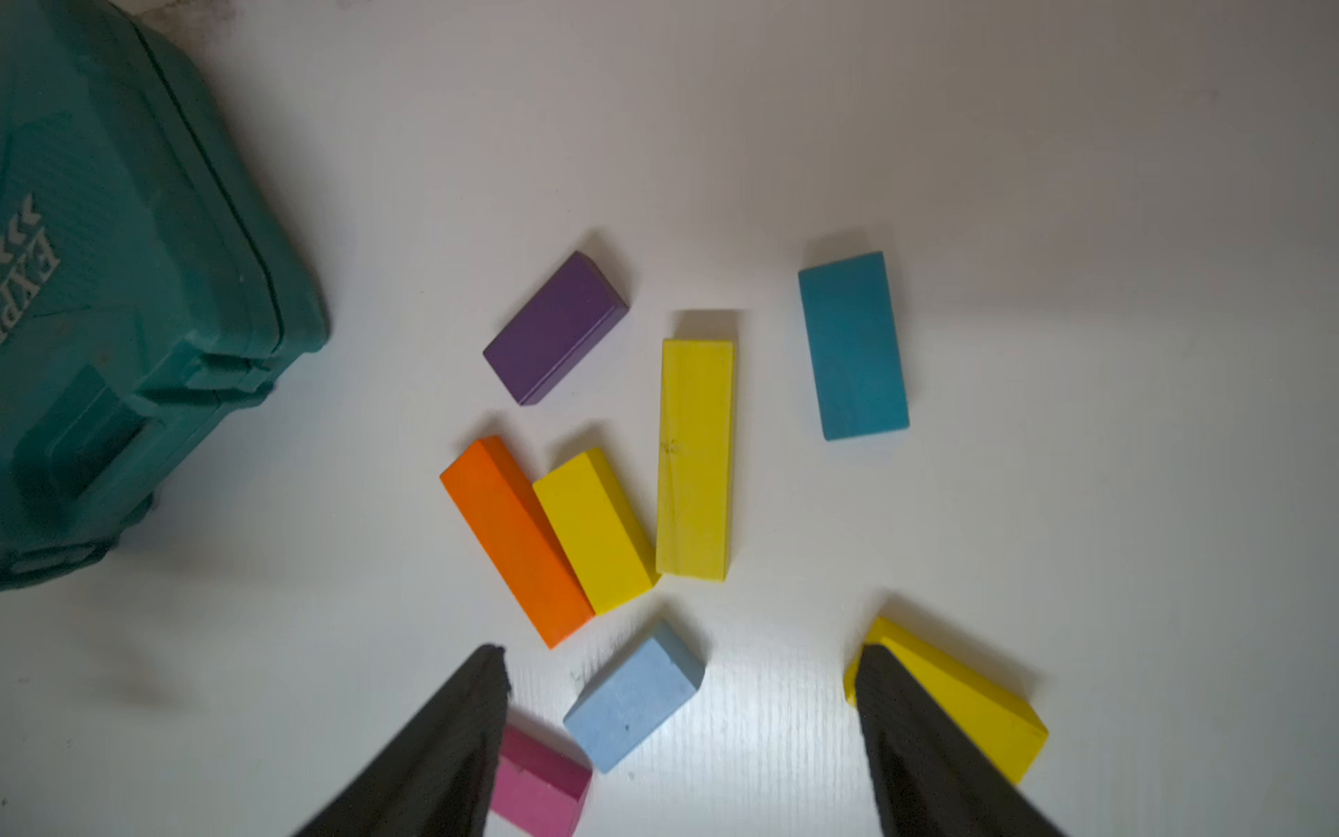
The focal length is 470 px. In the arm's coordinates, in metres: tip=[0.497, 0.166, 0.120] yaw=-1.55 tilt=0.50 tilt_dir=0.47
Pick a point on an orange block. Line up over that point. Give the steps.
Orange block: at (516, 540)
Spot straight below the gripper: (731, 543)
Gap right in the picture: about -0.095 m
Gap up in the picture: about -0.005 m
Picture right, in the arm's axes = (cos(yaw), sin(yaw)) = (cos(-1.55), sin(-1.55)) = (0.021, -1.000)
Picture up, in the arm's axes = (-sin(yaw), cos(yaw)) = (1.000, 0.021)
Move = gap right * picture right + gap up * picture up = -0.095 * (0.021, -1.000) + (-0.005) * (1.000, 0.021) = (-0.007, 0.095) m
New position = tip + move = (0.497, 0.166) + (-0.007, 0.095) = (0.490, 0.261) m
Distance to move = sqrt((-0.007)^2 + 0.095^2) = 0.095 m
Lined up before moving (within 0.02 m)? 0.095 >= 0.02, so no
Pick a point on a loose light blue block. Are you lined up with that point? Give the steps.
Loose light blue block: at (634, 695)
Spot straight below the gripper: (731, 543)
Gap right in the picture: about -0.040 m
Gap up in the picture: about -0.064 m
Picture right, in the arm's axes = (cos(yaw), sin(yaw)) = (cos(-1.55), sin(-1.55)) = (0.021, -1.000)
Picture up, in the arm's axes = (-sin(yaw), cos(yaw)) = (1.000, 0.021)
Move = gap right * picture right + gap up * picture up = -0.040 * (0.021, -1.000) + (-0.064) * (1.000, 0.021) = (-0.065, 0.039) m
New position = tip + move = (0.497, 0.166) + (-0.065, 0.039) = (0.432, 0.205) m
Distance to move = sqrt((-0.065)^2 + 0.039^2) = 0.076 m
Lined up (within 0.02 m)? 0.076 >= 0.02, so no
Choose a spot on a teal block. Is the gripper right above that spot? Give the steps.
Teal block: at (854, 346)
Spot straight below the gripper: (731, 543)
Gap right in the picture: about 0.046 m
Gap up in the picture: about 0.073 m
Picture right, in the arm's axes = (cos(yaw), sin(yaw)) = (cos(-1.55), sin(-1.55)) = (0.021, -1.000)
Picture up, in the arm's axes = (-sin(yaw), cos(yaw)) = (1.000, 0.021)
Move = gap right * picture right + gap up * picture up = 0.046 * (0.021, -1.000) + 0.073 * (1.000, 0.021) = (0.074, -0.044) m
New position = tip + move = (0.497, 0.166) + (0.074, -0.044) = (0.571, 0.122) m
Distance to move = sqrt(0.074^2 + (-0.044)^2) = 0.086 m
Lined up (within 0.02 m)? 0.086 >= 0.02, so no
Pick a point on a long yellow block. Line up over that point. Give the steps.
Long yellow block: at (695, 458)
Spot straight below the gripper: (731, 543)
Gap right in the picture: about -0.014 m
Gap up in the picture: about 0.032 m
Picture right, in the arm's axes = (cos(yaw), sin(yaw)) = (cos(-1.55), sin(-1.55)) = (0.021, -1.000)
Picture up, in the arm's axes = (-sin(yaw), cos(yaw)) = (1.000, 0.021)
Move = gap right * picture right + gap up * picture up = -0.014 * (0.021, -1.000) + 0.032 * (1.000, 0.021) = (0.032, 0.015) m
New position = tip + move = (0.497, 0.166) + (0.032, 0.015) = (0.529, 0.181) m
Distance to move = sqrt(0.032^2 + 0.015^2) = 0.035 m
Lined up before moving (within 0.02 m)? 0.035 >= 0.02, so no
